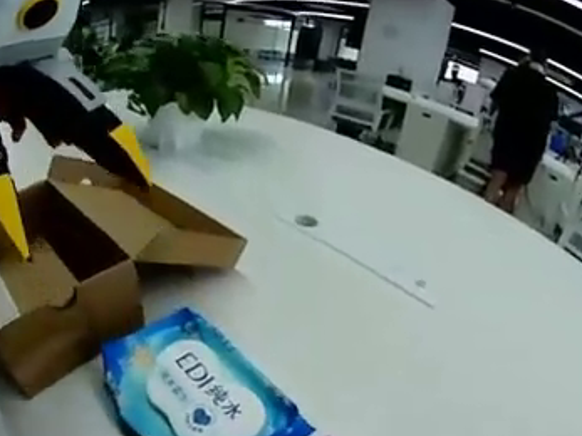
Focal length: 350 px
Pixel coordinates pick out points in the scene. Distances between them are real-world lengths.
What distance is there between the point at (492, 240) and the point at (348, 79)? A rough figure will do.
~292 cm
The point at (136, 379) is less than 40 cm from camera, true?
yep
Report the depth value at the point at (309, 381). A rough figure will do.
~32 cm
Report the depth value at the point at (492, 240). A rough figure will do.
~69 cm
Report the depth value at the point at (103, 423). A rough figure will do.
~24 cm
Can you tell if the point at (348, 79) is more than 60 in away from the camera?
yep
